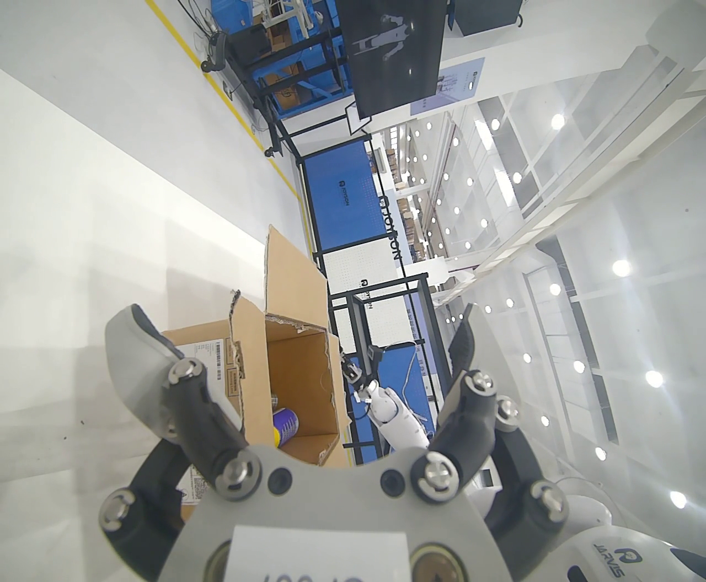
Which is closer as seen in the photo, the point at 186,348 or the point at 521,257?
the point at 186,348

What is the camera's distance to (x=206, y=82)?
1.84 metres

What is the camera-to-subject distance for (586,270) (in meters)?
4.25

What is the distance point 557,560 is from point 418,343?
9.472 feet

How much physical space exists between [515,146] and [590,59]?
1.71 metres

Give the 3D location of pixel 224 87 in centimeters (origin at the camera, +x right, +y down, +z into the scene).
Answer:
(-93.7, -172.7, 209.0)

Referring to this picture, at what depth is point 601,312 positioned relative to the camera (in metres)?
4.09

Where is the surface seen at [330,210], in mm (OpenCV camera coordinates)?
(-101, -1181, 3633)

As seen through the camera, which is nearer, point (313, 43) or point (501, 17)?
point (313, 43)

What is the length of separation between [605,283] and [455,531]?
5.78 meters

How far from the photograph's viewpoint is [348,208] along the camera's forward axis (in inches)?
140.71

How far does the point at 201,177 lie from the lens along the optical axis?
1.58m

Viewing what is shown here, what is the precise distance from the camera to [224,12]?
6.981ft

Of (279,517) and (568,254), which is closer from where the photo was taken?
(279,517)

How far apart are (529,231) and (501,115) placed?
2100 mm

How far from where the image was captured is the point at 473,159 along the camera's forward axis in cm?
512.9

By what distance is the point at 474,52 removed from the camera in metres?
2.77

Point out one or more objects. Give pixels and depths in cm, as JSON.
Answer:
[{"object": "box", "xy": [285, 373], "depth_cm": 60.6}, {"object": "can", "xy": [285, 425], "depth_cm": 51.6}]
